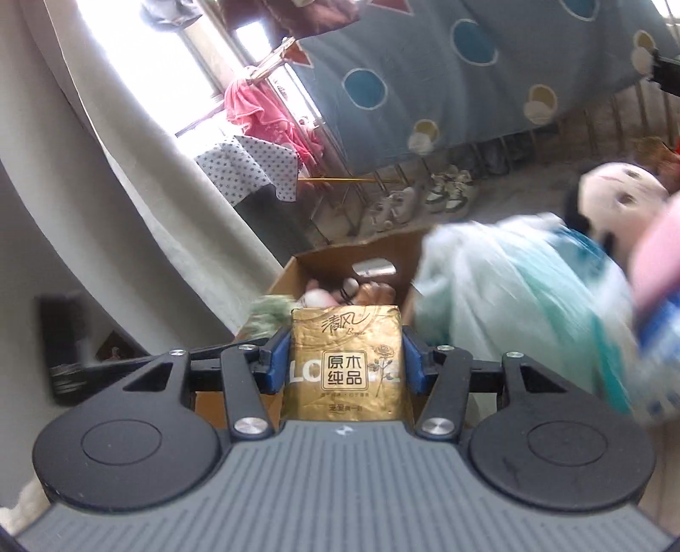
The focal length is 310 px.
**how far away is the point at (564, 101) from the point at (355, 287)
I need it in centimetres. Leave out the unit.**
118.6

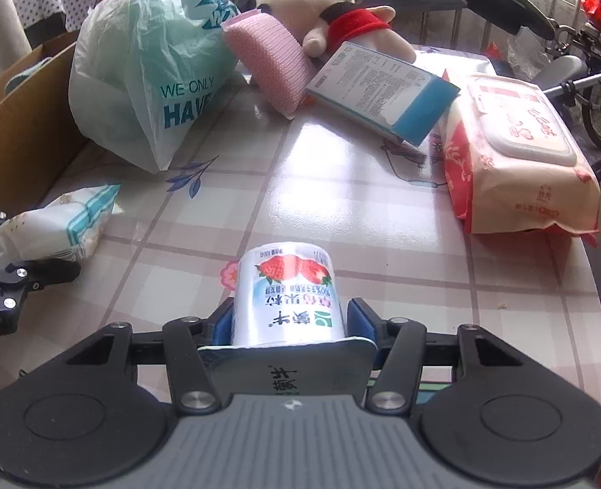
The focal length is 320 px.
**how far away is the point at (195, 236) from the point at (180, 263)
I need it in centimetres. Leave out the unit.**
2.3

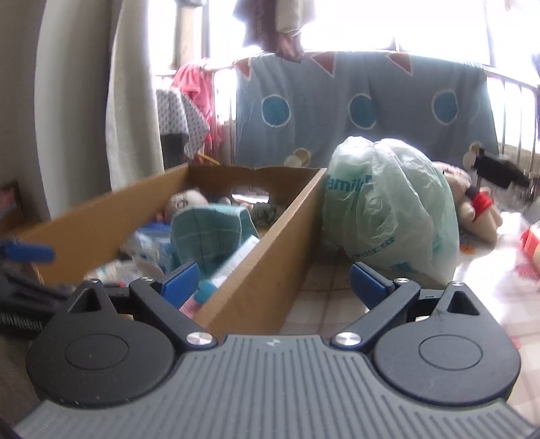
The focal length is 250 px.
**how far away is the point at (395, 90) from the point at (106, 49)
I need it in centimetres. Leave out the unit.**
145.7

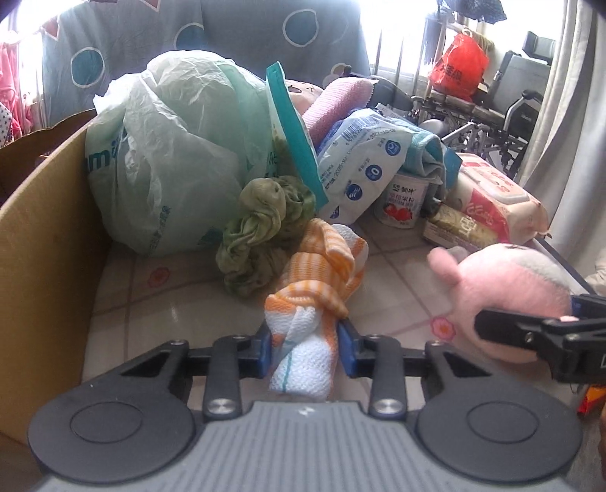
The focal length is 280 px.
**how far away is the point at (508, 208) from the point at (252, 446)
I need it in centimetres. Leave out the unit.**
33.8

